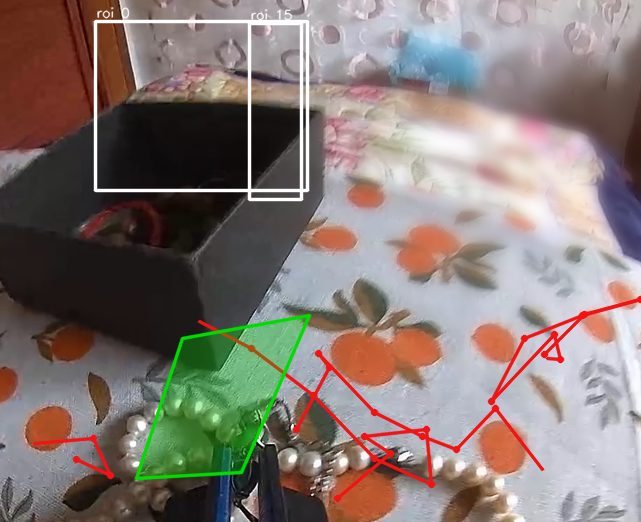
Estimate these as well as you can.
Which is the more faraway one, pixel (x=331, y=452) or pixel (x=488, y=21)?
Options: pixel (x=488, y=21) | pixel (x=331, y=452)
pixel (x=488, y=21)
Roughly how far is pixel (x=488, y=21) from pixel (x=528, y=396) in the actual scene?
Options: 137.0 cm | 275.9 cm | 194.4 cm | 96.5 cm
194.4 cm
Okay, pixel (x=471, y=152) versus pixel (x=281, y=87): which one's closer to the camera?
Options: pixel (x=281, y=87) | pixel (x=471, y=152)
pixel (x=471, y=152)
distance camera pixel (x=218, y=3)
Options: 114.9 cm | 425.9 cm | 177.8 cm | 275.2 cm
177.8 cm
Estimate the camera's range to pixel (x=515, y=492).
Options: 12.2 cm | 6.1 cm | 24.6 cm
12.2 cm
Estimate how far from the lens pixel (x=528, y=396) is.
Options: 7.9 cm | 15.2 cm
15.2 cm
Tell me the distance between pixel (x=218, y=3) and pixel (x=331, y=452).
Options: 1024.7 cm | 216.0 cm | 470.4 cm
216.0 cm
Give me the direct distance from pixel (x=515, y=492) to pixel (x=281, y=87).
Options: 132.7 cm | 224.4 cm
132.7 cm
